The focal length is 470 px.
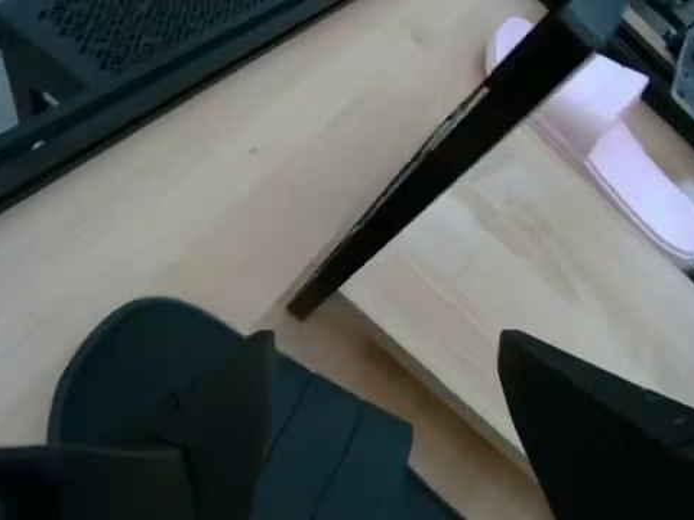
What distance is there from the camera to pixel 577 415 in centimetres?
7.6

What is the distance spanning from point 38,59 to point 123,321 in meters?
0.543

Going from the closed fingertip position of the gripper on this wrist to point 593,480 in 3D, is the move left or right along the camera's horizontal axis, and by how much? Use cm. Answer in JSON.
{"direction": "right", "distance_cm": 2.9}

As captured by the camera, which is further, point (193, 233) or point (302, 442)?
point (193, 233)

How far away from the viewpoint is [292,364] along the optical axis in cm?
17.5

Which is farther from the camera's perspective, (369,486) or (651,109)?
(651,109)

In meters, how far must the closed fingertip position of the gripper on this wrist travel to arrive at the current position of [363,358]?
0.133

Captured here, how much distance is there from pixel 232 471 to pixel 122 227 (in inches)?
6.57

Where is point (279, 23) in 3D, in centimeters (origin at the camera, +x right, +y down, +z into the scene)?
(-4.1, -14.5, 28.7)

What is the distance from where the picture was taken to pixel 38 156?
195 mm

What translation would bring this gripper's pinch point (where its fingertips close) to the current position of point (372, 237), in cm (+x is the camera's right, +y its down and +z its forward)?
(-0.1, -2.8, 5.3)

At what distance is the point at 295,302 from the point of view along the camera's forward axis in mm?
223

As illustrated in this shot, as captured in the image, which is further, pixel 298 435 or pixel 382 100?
pixel 382 100

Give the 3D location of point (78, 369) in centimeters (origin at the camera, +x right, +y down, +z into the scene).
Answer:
(-9.6, 3.9, 16.6)

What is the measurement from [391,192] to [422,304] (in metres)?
0.083

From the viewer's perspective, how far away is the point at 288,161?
0.881ft

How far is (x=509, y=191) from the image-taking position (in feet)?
0.905

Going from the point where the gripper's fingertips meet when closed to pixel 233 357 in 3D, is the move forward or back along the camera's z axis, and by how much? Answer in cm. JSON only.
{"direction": "back", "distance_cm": 2.2}

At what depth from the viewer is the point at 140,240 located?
0.699 feet

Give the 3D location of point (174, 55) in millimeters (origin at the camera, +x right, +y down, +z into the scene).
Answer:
(-87, -103, 234)

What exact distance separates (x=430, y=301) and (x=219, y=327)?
0.095 meters

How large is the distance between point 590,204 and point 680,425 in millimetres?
276

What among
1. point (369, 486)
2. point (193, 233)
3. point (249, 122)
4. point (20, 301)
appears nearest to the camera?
point (369, 486)

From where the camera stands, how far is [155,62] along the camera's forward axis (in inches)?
8.99

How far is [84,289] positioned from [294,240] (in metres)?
0.101

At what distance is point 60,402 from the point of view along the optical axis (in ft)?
0.530

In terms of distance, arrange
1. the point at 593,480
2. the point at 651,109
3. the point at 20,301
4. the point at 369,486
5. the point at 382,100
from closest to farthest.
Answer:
the point at 593,480 → the point at 369,486 → the point at 20,301 → the point at 382,100 → the point at 651,109
